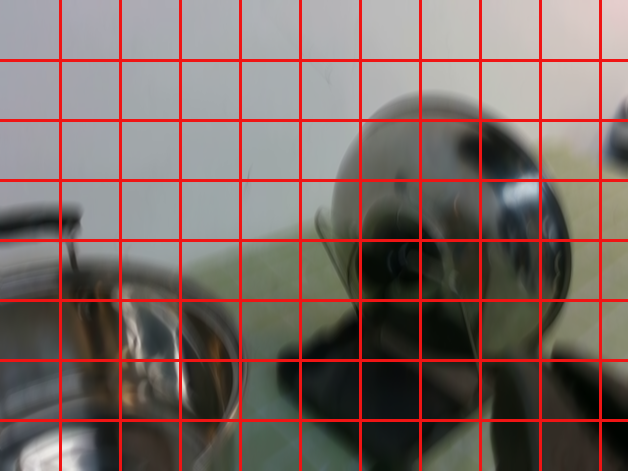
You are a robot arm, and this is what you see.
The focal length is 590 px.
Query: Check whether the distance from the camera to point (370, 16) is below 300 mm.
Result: No.
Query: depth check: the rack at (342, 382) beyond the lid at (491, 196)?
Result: Yes.
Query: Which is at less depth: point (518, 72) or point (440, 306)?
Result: Point (440, 306).
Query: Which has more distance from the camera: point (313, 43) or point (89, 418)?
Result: Point (313, 43).
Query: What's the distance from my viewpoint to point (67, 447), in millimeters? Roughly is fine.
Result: ~452 mm.
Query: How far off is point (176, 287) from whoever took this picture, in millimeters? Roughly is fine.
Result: ~427 mm.
